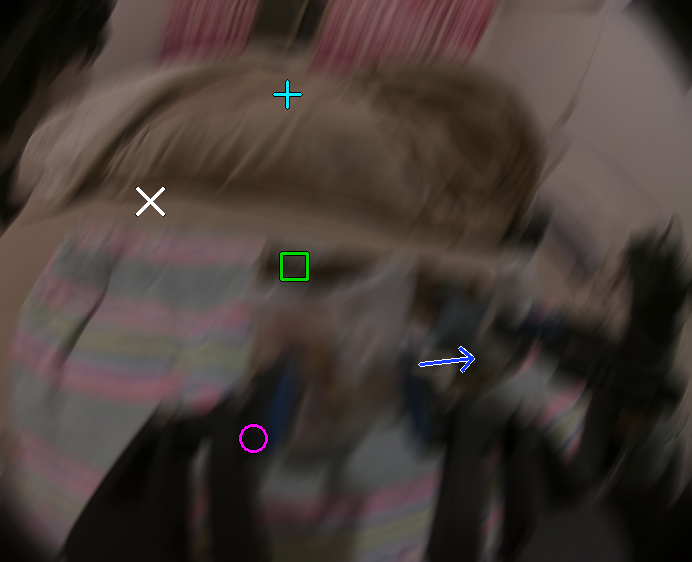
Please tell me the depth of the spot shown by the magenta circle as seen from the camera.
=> 63 millimeters.
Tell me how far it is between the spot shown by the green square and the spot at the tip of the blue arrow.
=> 198 millimeters.
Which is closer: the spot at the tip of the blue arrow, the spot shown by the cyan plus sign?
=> The spot at the tip of the blue arrow.
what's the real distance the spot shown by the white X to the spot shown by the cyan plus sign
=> 334 millimeters.
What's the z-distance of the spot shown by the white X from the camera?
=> 333 millimeters.
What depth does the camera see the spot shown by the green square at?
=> 228 millimeters.
